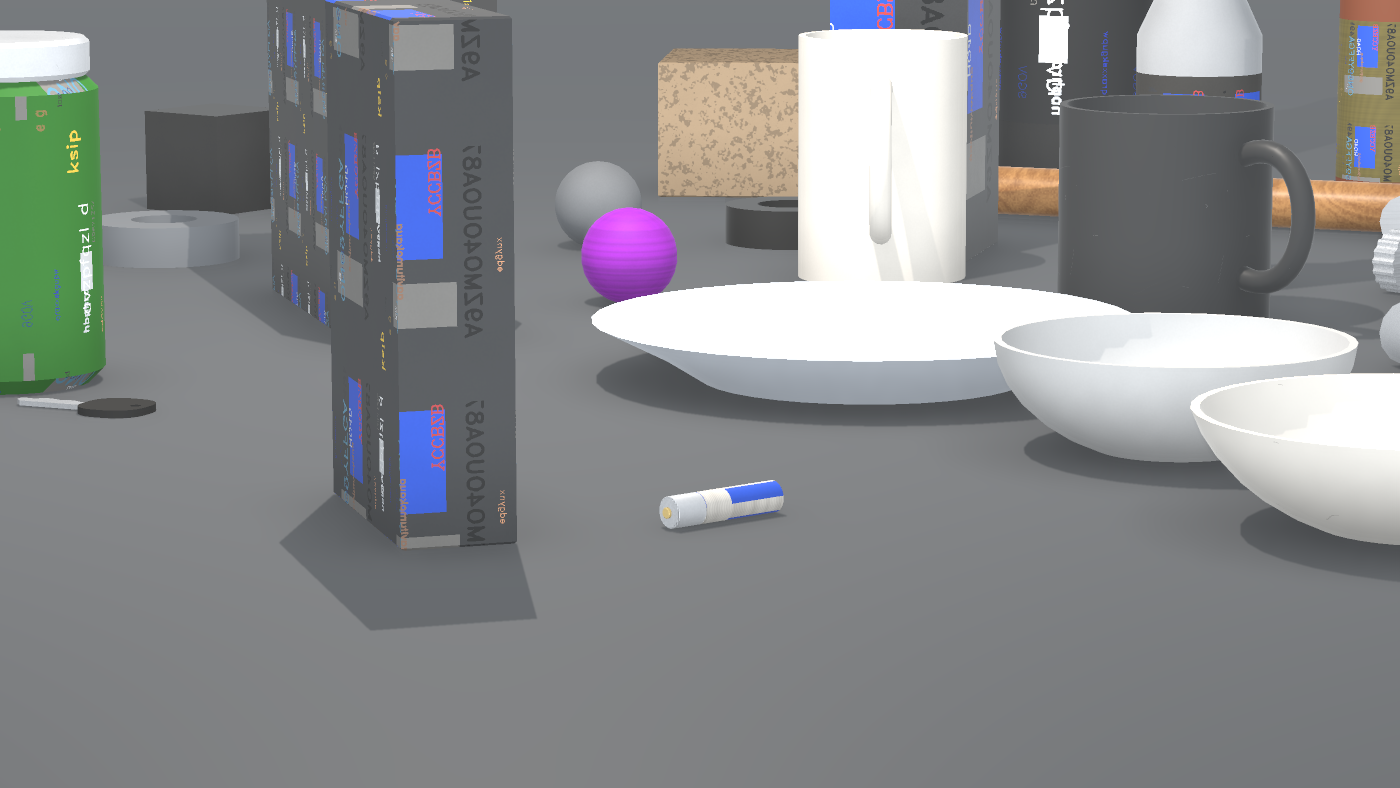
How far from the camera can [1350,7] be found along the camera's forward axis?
2081mm

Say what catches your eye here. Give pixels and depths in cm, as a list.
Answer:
- bowl [1153,395]: 133.3 cm
- key [97,406]: 146.9 cm

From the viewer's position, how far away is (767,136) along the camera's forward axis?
2.14 meters

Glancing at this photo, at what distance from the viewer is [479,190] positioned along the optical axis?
1213mm

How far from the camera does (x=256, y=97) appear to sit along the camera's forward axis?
8.980 ft

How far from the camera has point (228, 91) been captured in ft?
9.13

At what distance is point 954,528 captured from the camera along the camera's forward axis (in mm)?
1257

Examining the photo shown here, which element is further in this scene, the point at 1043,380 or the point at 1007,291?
the point at 1007,291

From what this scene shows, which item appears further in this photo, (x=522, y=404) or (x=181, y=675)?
(x=522, y=404)

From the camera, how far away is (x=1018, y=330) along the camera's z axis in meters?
1.42

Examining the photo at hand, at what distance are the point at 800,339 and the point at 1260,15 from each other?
6.474 ft

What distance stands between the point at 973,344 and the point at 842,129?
0.743ft

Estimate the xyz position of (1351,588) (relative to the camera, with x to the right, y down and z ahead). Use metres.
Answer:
(0.193, 0.058, 1.169)

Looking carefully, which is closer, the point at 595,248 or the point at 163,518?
the point at 163,518

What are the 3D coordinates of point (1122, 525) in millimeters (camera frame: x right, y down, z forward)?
(135, 42, 1262)

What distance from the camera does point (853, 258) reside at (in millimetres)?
1801

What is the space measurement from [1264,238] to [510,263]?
1.784 ft

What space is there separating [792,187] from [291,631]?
41.63 inches
